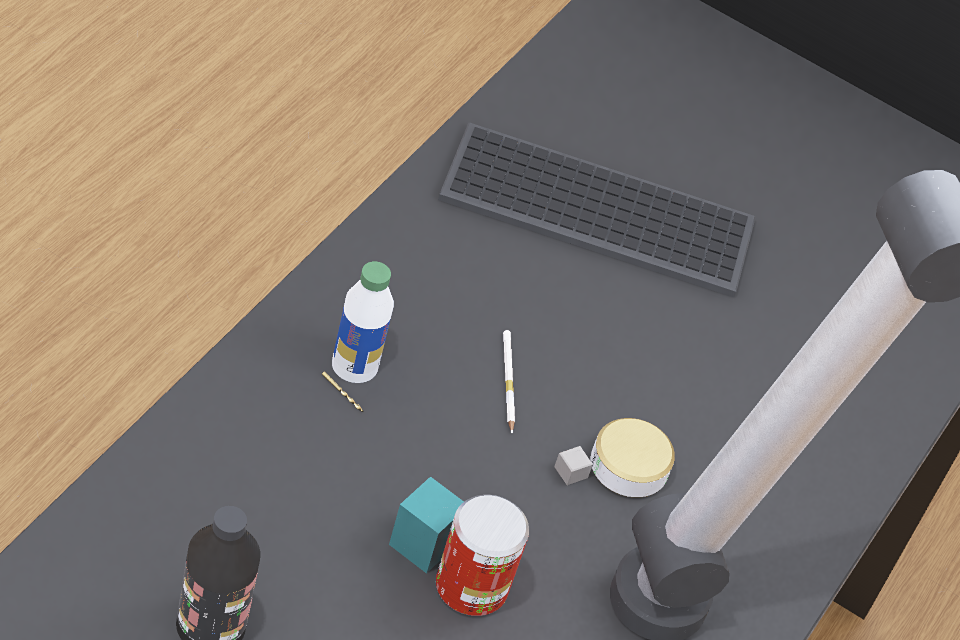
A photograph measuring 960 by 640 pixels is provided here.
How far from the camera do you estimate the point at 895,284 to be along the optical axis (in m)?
1.95

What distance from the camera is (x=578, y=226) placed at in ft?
8.59

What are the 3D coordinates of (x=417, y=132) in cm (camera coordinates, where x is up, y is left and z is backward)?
(33.0, 11.0, -400.6)

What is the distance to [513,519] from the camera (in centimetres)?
220.5

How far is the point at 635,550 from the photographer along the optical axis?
230.4 centimetres

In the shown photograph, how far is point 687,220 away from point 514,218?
0.21 m

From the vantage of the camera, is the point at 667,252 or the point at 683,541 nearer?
the point at 683,541

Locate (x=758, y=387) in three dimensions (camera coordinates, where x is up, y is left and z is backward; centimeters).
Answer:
(-7.5, -30.9, -252.9)

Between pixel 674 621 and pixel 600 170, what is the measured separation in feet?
2.11

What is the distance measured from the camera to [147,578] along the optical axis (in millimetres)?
2213

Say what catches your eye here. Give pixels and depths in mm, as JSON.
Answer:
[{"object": "block", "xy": [425, 524], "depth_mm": 2234}, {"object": "pencil", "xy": [509, 379], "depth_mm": 2458}]

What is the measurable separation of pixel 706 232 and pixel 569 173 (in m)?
0.17

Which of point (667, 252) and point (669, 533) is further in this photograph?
point (667, 252)

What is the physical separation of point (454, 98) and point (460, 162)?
1.45 meters

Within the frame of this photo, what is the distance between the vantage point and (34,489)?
3.36m

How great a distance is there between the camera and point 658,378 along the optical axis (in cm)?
251.0

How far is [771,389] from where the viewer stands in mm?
2089

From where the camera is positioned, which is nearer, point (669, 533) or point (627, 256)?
point (669, 533)
